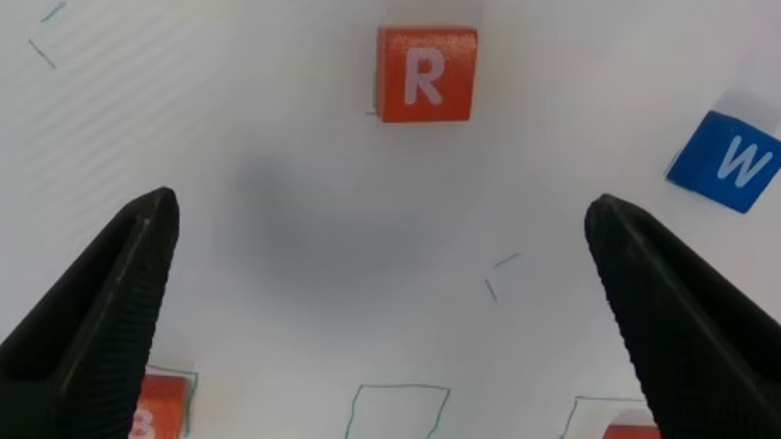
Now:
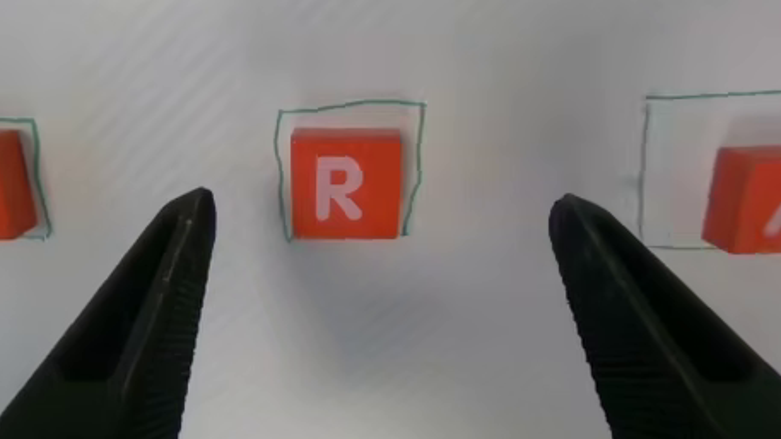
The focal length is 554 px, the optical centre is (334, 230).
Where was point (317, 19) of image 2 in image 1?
[400, 341]
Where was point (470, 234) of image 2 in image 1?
out of view
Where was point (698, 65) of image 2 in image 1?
[608, 385]
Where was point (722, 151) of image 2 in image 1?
[610, 427]
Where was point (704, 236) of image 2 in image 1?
out of view
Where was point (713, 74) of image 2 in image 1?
[615, 390]
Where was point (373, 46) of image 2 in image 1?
[429, 359]
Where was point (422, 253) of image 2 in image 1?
out of view
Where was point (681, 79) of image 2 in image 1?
[597, 390]
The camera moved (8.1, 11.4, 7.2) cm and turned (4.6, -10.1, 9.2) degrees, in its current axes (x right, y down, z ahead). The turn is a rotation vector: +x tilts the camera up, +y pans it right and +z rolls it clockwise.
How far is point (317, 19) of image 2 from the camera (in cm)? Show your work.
Match in image 1: (400, 341)
Lens distortion: small
With the camera's turn undone = (400, 341) rotated by (-4.6, 10.1, -9.2) degrees = (526, 373)
Disparity in y = 373 − 19 = 354 px
Pixels from centre = 373 − 230 = 143 px
Depth = (focal length × move down − pixels from centre × move ahead) / disparity = (554 × 11.4 − 143 × 7.2) / 354 = (6315.6 − 1029.6) / 354 = 5286 / 354 = 14.9 cm
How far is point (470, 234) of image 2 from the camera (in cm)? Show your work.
Match in image 1: out of view, so can't triangulate
Depth by eye ≈ 17.0 cm
